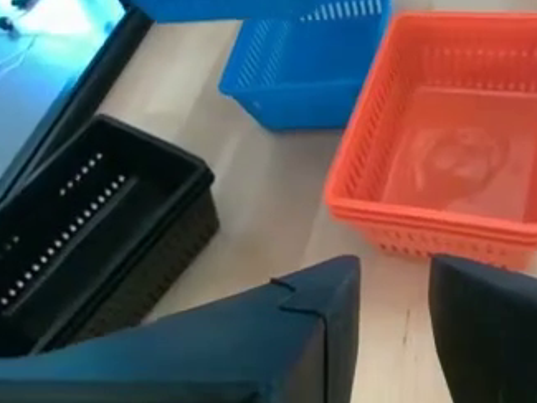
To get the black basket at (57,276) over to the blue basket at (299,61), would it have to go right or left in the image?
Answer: Right
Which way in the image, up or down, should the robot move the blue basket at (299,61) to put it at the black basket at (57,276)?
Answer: Down
